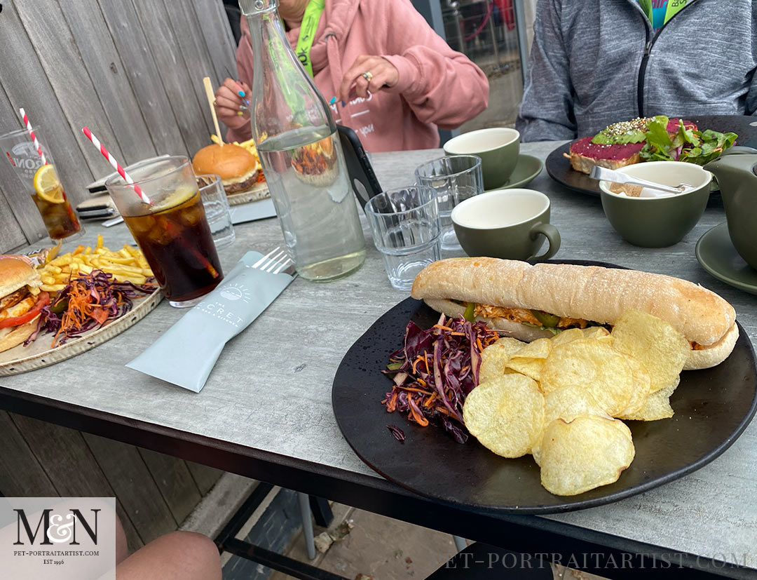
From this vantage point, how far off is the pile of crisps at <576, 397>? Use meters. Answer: about 0.436 m
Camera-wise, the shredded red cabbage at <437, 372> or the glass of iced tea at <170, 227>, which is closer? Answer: the shredded red cabbage
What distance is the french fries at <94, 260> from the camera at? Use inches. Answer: about 29.7 in
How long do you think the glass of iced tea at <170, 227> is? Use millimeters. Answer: about 135 mm
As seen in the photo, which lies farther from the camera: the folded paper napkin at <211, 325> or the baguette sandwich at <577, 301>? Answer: the folded paper napkin
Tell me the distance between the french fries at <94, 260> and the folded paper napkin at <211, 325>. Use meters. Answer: about 0.213 m
